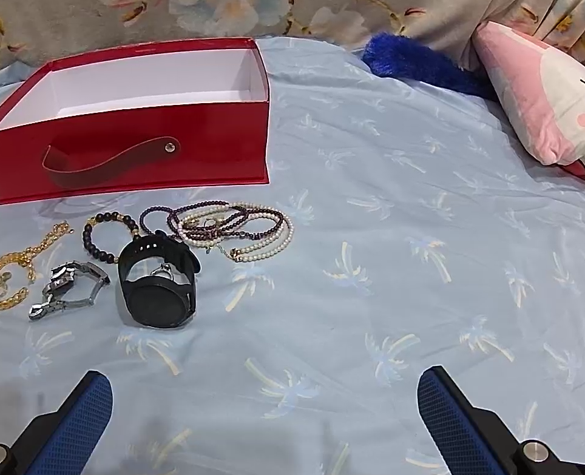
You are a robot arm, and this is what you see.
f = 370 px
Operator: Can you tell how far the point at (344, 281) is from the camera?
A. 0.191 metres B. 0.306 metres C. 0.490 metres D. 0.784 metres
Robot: B.
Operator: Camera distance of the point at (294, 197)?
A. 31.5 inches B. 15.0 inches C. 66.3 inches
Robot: B.
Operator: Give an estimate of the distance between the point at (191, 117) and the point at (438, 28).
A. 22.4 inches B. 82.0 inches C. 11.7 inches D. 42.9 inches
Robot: A.
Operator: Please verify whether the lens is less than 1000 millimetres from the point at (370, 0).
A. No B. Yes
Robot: B.
